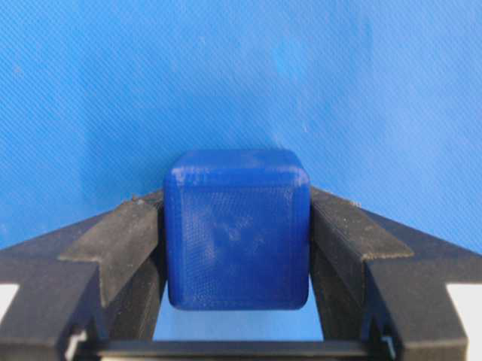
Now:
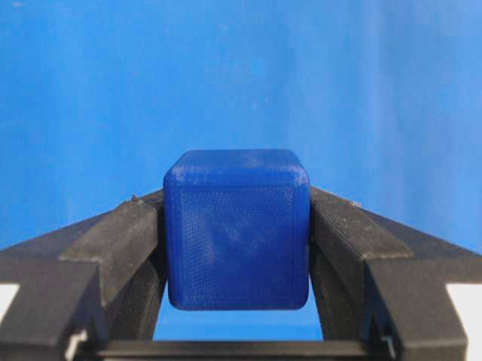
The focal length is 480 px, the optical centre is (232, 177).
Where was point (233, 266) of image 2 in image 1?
moved
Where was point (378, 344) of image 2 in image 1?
on the gripper
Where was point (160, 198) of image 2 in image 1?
on the gripper
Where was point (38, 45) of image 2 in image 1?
out of view
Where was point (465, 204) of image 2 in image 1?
out of view
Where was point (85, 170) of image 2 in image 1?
out of view
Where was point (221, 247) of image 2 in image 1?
moved
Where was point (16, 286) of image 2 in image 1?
on the gripper
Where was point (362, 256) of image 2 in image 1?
on the gripper
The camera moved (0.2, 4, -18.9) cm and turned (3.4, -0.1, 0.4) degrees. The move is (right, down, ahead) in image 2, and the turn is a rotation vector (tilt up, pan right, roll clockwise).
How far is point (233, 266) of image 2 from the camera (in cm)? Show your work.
Same point in image 1: it moved, so can't triangulate
Depth ≈ 13.1 cm
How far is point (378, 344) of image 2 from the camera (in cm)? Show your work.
Same point in image 1: it moves with the camera, so can't triangulate
Depth ≈ 8.7 cm
